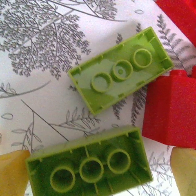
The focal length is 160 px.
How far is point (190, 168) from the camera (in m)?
0.074
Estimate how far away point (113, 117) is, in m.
0.112
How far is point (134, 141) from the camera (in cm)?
9.5
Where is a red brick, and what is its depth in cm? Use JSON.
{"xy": [180, 110], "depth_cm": 8.5}
